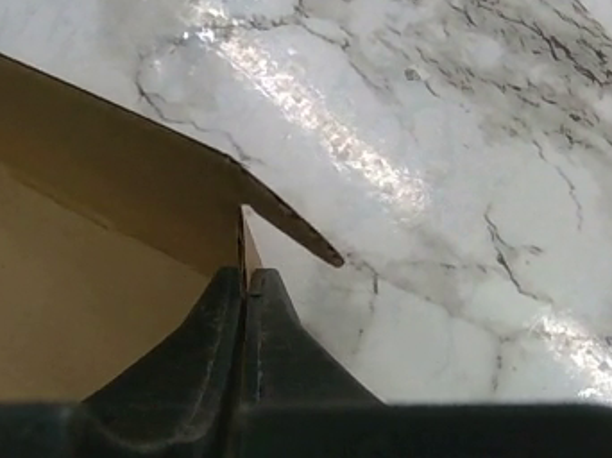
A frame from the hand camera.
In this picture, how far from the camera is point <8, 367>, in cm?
around 22.7cm
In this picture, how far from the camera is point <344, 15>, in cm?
around 23.2cm
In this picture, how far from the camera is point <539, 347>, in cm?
around 20.9cm
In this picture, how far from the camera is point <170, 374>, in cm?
around 9.1cm
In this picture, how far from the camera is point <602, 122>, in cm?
around 21.5cm
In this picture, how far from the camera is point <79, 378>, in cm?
around 22.5cm
